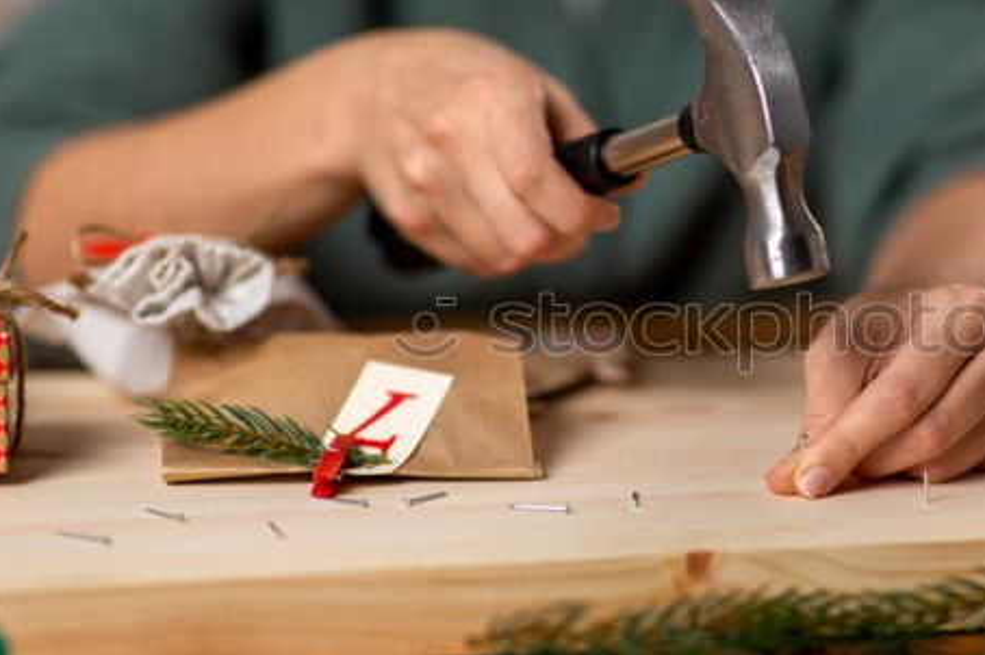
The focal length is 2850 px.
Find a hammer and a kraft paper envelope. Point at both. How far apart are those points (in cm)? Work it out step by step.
Hammer: pixel (710, 122), depth ≈ 94.3 cm
Kraft paper envelope: pixel (328, 380), depth ≈ 102.1 cm
Offset in the image plane ≈ 16.2 cm
Depth offset = 102.1 − 94.3 = 7.8 cm
Total distance = √(offset in the image plane² + depth offset²) = √(16.2² + 7.8²) = 18.0 cm
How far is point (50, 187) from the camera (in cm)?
121.8
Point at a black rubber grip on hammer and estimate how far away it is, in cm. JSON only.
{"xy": [565, 155], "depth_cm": 103.6}
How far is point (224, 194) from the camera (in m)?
1.155
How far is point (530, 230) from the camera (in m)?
1.045
